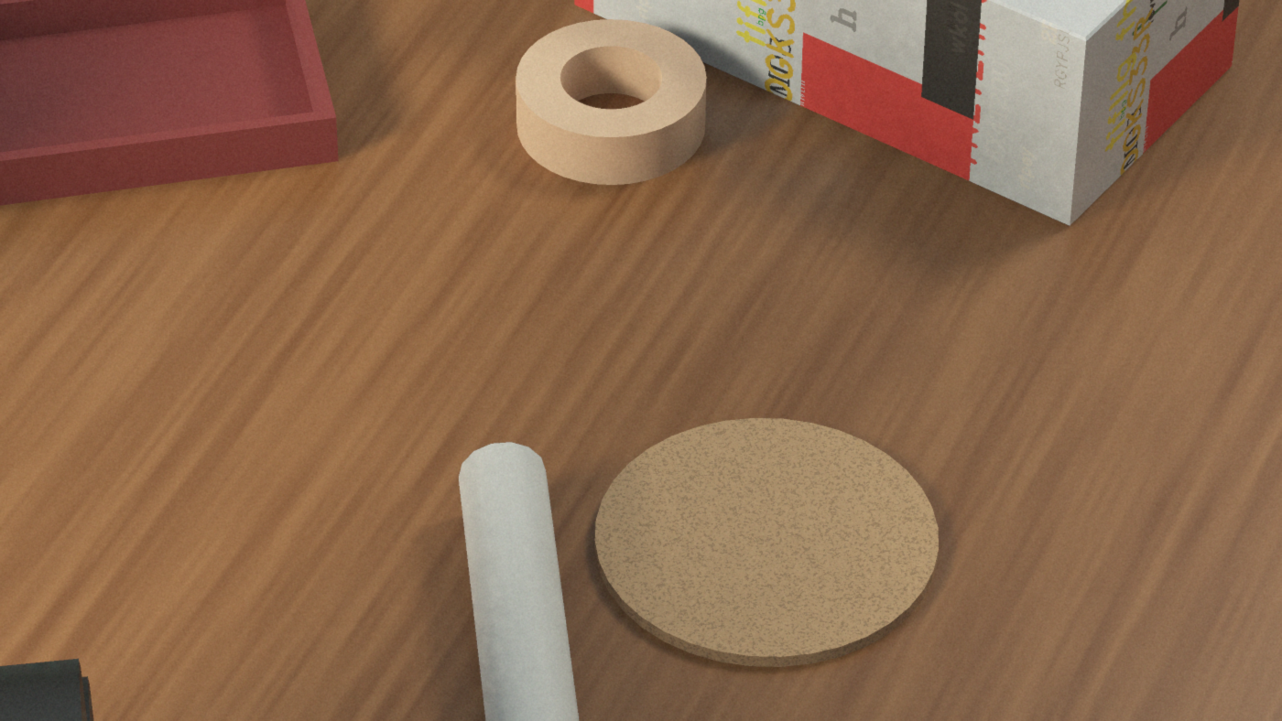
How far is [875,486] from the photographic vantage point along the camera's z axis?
132.2 cm

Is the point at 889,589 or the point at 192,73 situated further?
the point at 192,73

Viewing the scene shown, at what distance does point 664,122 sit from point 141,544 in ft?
0.743

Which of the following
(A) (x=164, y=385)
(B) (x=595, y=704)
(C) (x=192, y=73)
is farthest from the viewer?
(C) (x=192, y=73)

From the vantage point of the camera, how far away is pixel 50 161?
1413mm

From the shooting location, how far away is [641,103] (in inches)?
56.26

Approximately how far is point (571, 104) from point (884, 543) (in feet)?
0.664

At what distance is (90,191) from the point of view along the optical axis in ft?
4.672

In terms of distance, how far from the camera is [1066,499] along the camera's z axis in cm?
132.5

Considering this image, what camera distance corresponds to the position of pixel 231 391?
1357 millimetres

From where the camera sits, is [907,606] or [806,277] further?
[806,277]

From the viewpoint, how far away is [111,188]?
1425 mm

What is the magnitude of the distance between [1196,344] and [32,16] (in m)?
0.389

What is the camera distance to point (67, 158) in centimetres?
141.4

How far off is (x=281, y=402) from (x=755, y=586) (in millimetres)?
160

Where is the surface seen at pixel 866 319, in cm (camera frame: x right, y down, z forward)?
(6.8, -1.2, 138.3)

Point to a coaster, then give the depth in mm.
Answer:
(766, 542), 1305 mm

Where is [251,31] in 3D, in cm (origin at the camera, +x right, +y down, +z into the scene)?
(-12.6, -10.6, 148.1)
